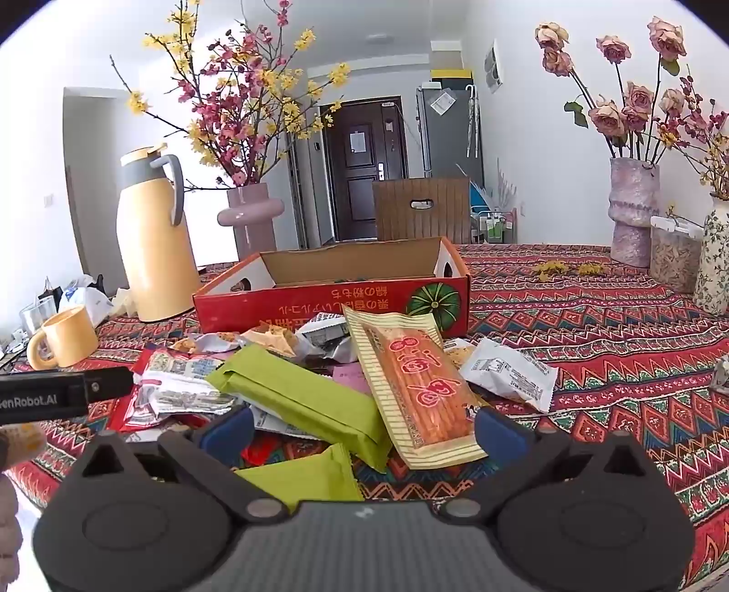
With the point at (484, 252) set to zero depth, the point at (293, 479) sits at -53.2 cm.
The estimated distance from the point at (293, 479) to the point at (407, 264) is 44.1 cm.
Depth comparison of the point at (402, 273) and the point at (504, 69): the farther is the point at (504, 69).
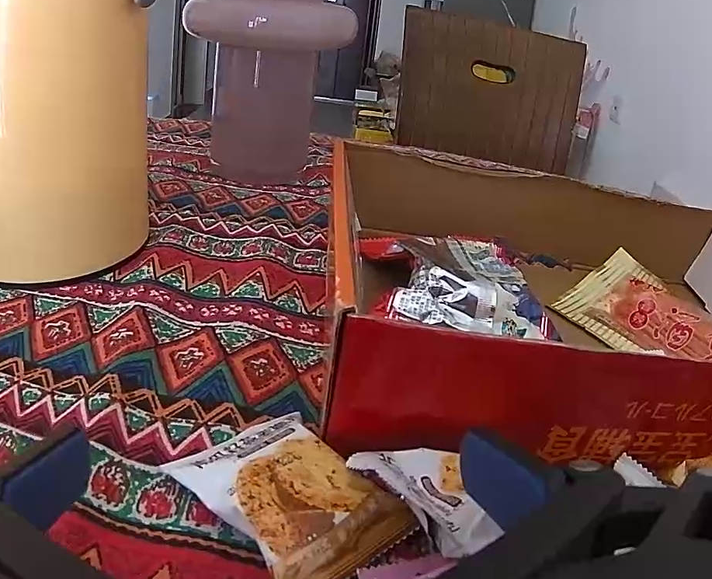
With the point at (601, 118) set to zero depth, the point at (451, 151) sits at -73.7 cm.
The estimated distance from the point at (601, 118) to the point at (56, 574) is 219.9 cm.
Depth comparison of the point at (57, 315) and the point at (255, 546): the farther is the point at (57, 315).
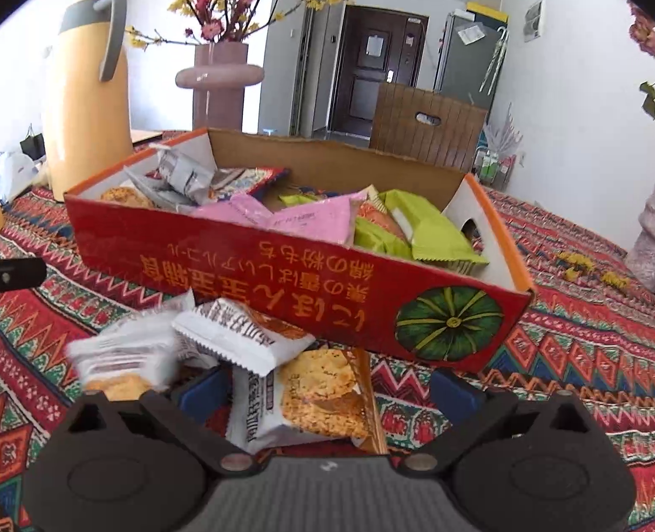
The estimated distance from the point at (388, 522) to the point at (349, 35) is 498.4 cm.
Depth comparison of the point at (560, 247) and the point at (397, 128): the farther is the point at (397, 128).
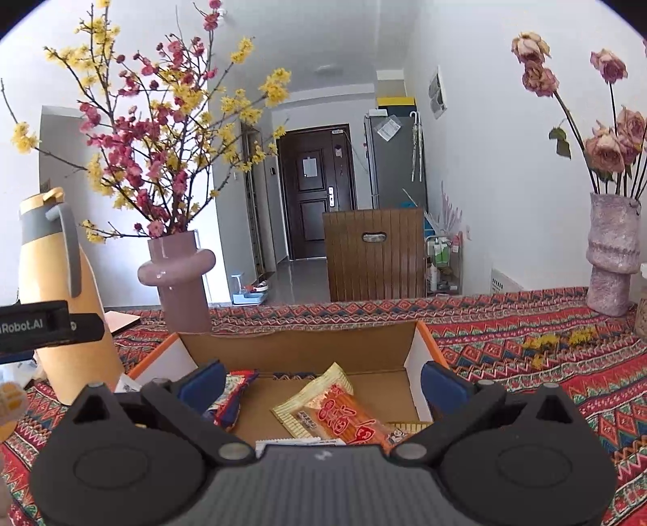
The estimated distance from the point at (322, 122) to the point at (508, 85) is 371.1 cm.
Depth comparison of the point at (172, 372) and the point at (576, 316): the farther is the point at (576, 316).
